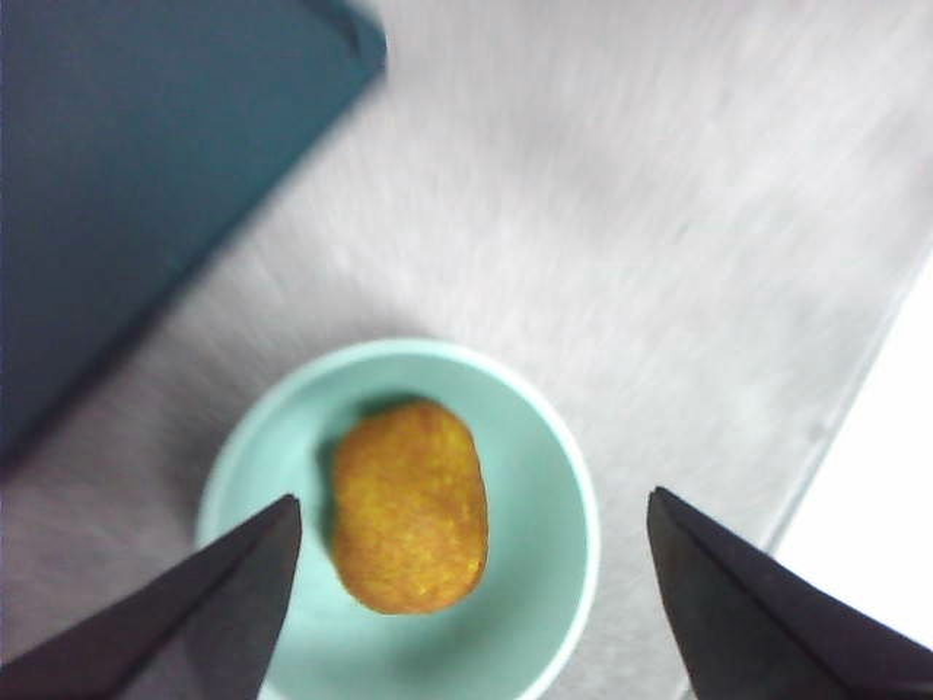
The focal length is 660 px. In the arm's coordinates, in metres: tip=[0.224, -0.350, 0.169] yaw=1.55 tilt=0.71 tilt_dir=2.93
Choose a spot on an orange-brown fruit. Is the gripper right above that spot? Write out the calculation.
Orange-brown fruit: at (410, 505)
Spot straight below the gripper: (434, 542)
Error right in the image ≈ -0.008 m
Error up in the image ≈ 0.012 m
Image right, in the arm's axes = (cos(yaw), sin(yaw)) = (cos(1.55), sin(1.55)) = (0.021, 1.000)
Image up, in the arm's axes = (-sin(yaw), cos(yaw)) = (-1.000, 0.021)
Move = error right · image right + error up · image up = -0.008 · (0.021, 1.000) + 0.012 · (-1.000, 0.021) = (-0.012, -0.008) m
Target = tip + move = (0.224, -0.350) + (-0.012, -0.008) = (0.212, -0.358) m
Distance to move = √((-0.012)² + (-0.008)²) = 0.014 m
Lined up (within 0.02 m)? 0.014 < 0.02, so yes
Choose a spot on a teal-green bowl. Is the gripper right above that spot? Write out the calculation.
Teal-green bowl: at (547, 483)
Spot straight below the gripper: (434, 542)
Error right in the image ≈ 0.041 m
Error up in the image ≈ 0.021 m
Image right, in the arm's axes = (cos(yaw), sin(yaw)) = (cos(1.55), sin(1.55)) = (0.021, 1.000)
Image up, in the arm's axes = (-sin(yaw), cos(yaw)) = (-1.000, 0.021)
Move = error right · image right + error up · image up = 0.041 · (0.021, 1.000) + 0.021 · (-1.000, 0.021) = (-0.020, 0.041) m
Target = tip + move = (0.224, -0.350) + (-0.020, 0.041) = (0.204, -0.309) m
Distance to move = √((-0.020)² + 0.041²) = 0.046 m
Lined up (within 0.02 m)? 0.046 ≥ 0.02, so no
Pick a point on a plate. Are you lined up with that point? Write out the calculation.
Plate: at (283, 455)
Spot straight below the gripper: (434, 542)
Error right in the image ≈ -0.054 m
Error up in the image ≈ 0.034 m
Image right, in the arm's axes = (cos(yaw), sin(yaw)) = (cos(1.55), sin(1.55)) = (0.021, 1.000)
Image up, in the arm's axes = (-sin(yaw), cos(yaw)) = (-1.000, 0.021)
Move = error right · image right + error up · image up = -0.054 · (0.021, 1.000) + 0.034 · (-1.000, 0.021) = (-0.035, -0.053) m
Target = tip + move = (0.224, -0.350) + (-0.035, -0.053) = (0.189, -0.403) m
Distance to move = √((-0.035)² + (-0.053)²) = 0.064 m
Lined up (within 0.02 m)? 0.064 ≥ 0.02, so no
